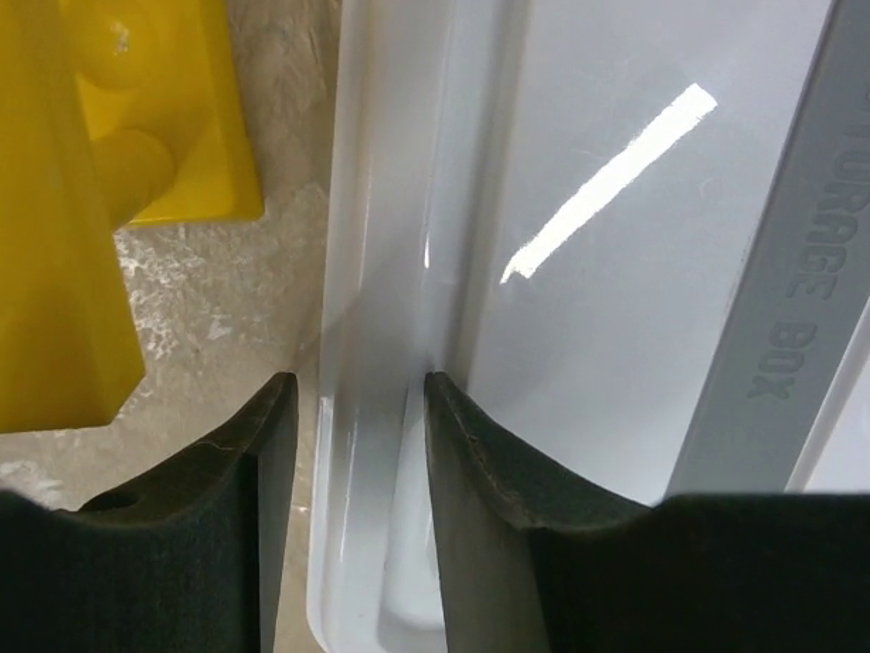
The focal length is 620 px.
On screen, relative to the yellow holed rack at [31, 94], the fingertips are lower.
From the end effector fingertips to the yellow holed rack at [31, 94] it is 11 centimeters.
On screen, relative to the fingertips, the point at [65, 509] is lower.
